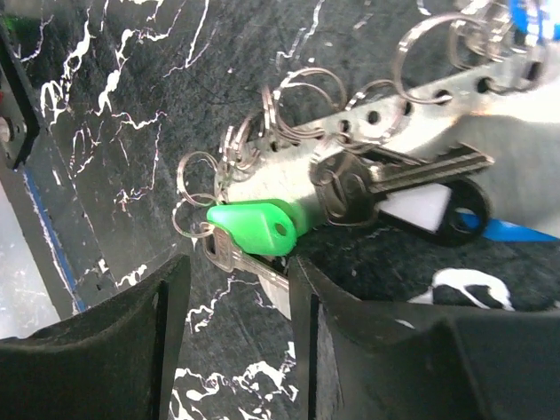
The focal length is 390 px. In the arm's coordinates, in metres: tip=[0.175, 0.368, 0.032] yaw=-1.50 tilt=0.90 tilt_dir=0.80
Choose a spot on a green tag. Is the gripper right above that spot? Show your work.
Green tag: at (256, 221)
Where the gripper would land: (254, 255)
Offset right in the image ≈ 0.003 m
Offset up in the image ≈ 0.015 m
Image right, in the arm's axes = (cos(yaw), sin(yaw)) = (cos(-1.50), sin(-1.50)) = (0.071, -0.997)
Image up, in the arm's axes = (-sin(yaw), cos(yaw)) = (0.997, 0.071)
Move = offset right × image right + offset up × image up = 0.003 × (0.071, -0.997) + 0.015 × (0.997, 0.071) = (0.015, -0.002) m
New position = tip + move = (0.175, 0.368) + (0.015, -0.002) = (0.190, 0.366) m
Distance to move = √(0.015² + (-0.002)²) = 0.015 m
Lined up (within 0.02 m)? 0.015 < 0.02, so yes
